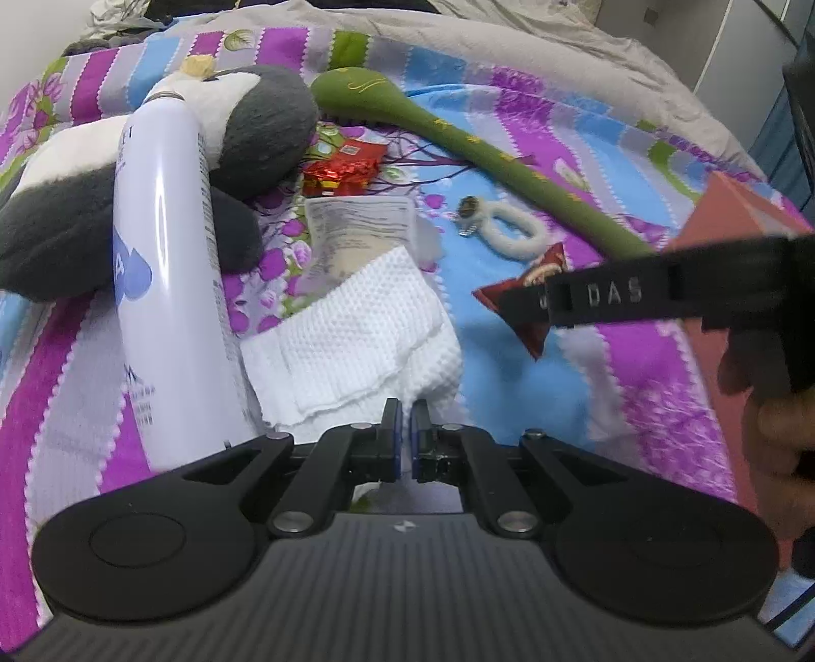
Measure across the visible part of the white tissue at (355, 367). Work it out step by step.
Real size ≈ 10.0 cm
Opposite edges: (268, 423), (445, 310)
Size in the image = √((445 − 268)² + (423 − 310)²) = 210 px
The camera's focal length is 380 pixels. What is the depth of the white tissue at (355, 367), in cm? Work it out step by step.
Depth = focal length × real size / size in the image = 380 × 10.0 / 210 = 18.1 cm
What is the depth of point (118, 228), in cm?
14.7
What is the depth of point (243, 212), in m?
0.234
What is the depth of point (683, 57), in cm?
115.9
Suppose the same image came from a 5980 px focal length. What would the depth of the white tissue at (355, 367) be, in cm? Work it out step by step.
Depth = focal length × real size / size in the image = 5980 × 10.0 / 210 = 284.8 cm
